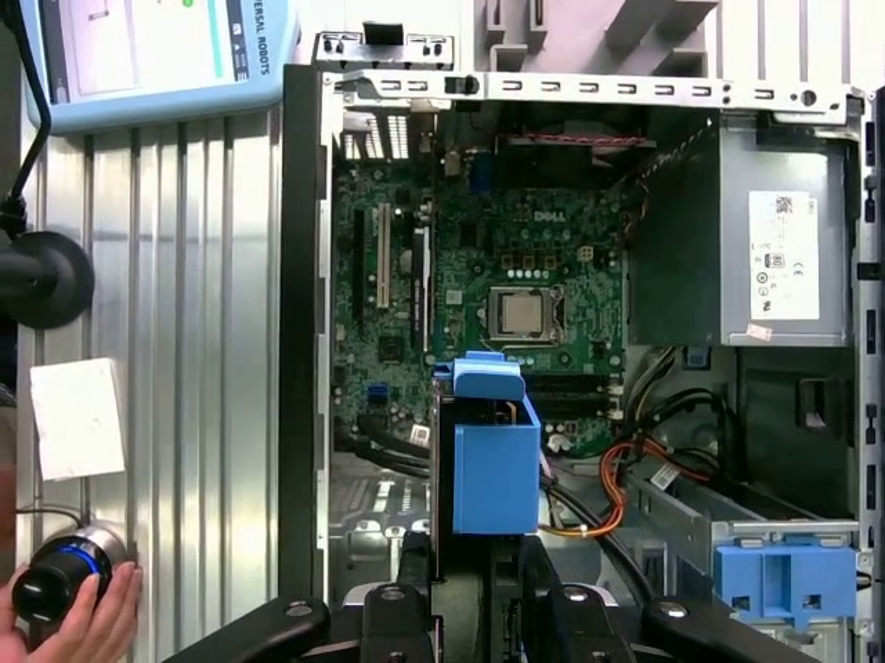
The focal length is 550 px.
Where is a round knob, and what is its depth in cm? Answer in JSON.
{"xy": [44, 593], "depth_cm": 41.1}
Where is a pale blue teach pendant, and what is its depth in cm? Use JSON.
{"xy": [120, 62], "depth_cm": 44.2}
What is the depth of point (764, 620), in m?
0.317
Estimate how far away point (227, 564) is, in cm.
47.0
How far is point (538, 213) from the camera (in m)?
0.464
